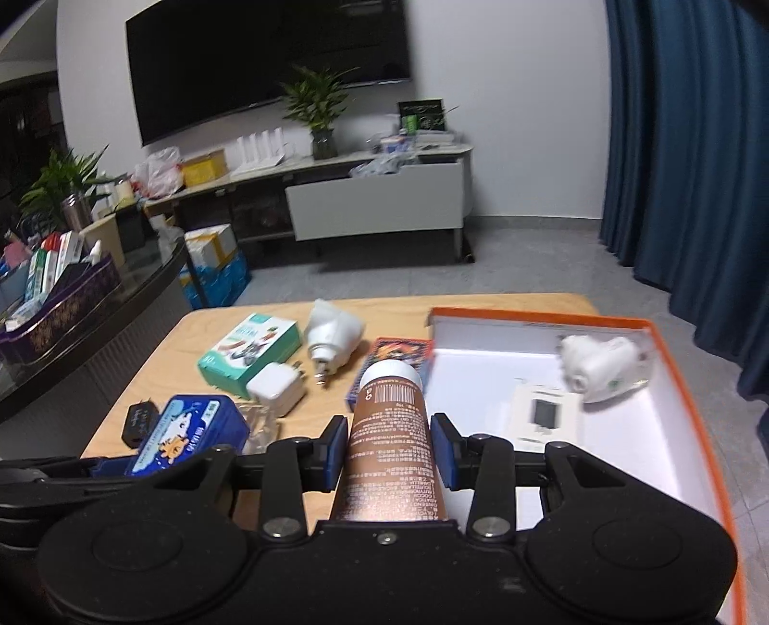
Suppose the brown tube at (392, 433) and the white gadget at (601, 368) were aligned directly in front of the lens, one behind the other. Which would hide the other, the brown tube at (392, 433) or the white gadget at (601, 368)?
the brown tube
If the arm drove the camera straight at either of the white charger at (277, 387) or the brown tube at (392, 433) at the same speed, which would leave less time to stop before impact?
the brown tube
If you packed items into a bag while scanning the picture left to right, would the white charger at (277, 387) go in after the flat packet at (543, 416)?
no
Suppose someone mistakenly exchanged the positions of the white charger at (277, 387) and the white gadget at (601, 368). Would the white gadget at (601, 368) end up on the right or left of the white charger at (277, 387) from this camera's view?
left
